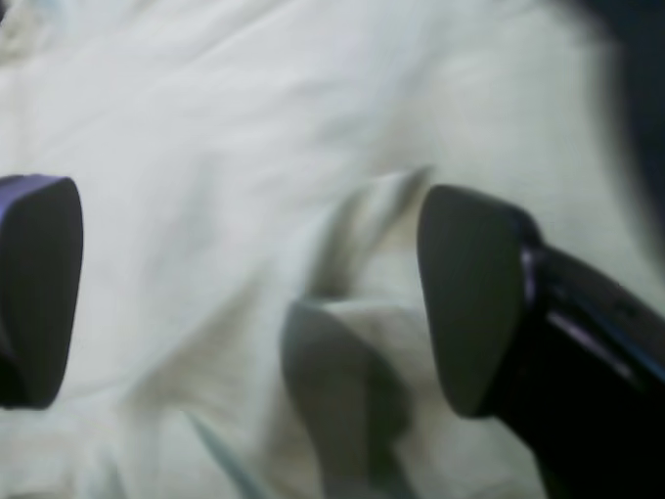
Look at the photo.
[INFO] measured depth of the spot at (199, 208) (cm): 26.0
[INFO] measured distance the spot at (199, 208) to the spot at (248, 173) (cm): 3.1
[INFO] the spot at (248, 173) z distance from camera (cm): 25.5
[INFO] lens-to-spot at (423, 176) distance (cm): 22.5
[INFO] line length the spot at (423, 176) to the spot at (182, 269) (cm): 12.0
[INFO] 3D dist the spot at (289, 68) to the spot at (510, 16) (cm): 9.6
